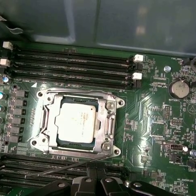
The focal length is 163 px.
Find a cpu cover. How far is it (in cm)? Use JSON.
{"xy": [112, 123], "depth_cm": 18.0}
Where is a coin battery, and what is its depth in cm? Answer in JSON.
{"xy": [178, 87], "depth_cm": 18.3}
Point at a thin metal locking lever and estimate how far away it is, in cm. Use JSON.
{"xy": [68, 166], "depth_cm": 17.8}
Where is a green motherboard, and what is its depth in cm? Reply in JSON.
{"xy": [157, 118], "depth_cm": 18.6}
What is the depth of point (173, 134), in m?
0.184
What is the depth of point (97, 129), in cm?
17.9
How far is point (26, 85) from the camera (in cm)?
19.1
